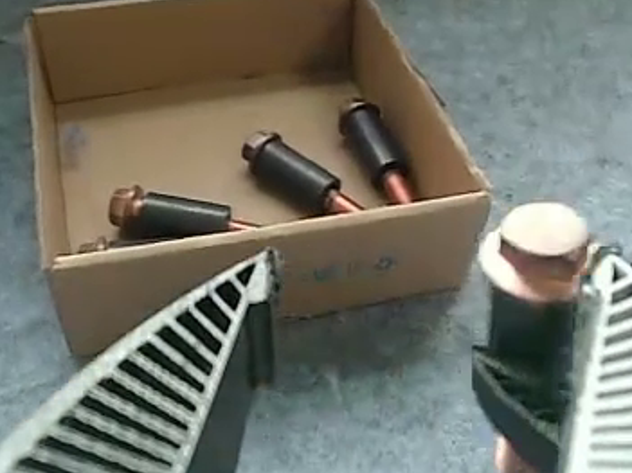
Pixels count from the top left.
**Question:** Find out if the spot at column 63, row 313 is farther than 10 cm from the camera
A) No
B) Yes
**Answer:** B) Yes

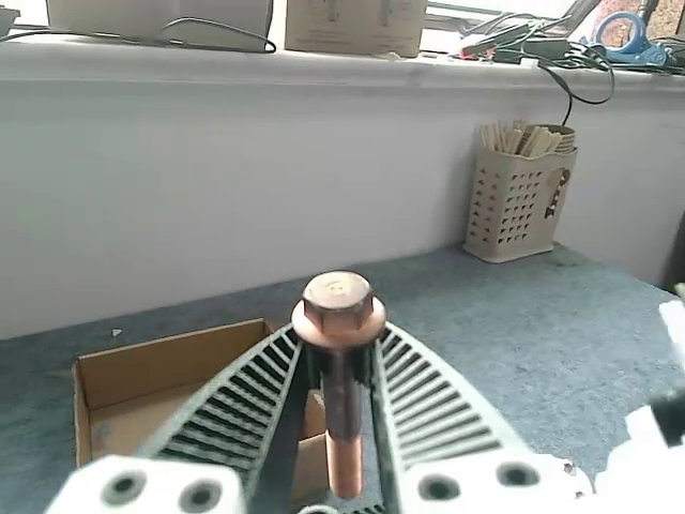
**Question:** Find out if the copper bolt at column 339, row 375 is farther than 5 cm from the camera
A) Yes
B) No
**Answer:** A) Yes

